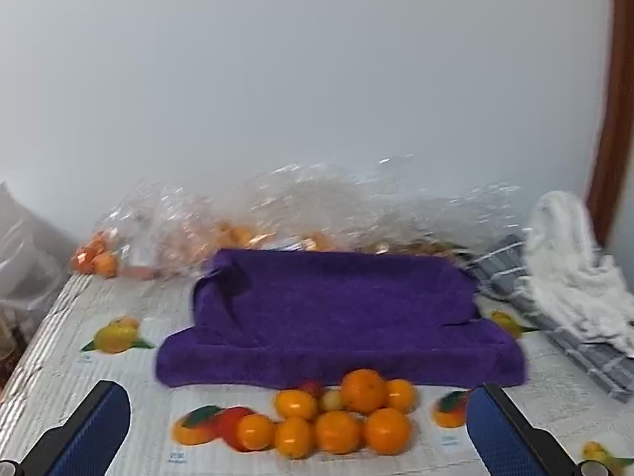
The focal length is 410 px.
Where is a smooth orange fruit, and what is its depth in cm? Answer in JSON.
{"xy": [336, 428], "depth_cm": 31.8}
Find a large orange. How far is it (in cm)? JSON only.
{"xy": [362, 389], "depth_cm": 33.8}
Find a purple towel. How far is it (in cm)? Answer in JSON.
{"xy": [278, 318], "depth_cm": 47.7}
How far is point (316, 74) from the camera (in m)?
0.562
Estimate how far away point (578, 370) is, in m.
0.403
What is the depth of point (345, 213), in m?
0.600
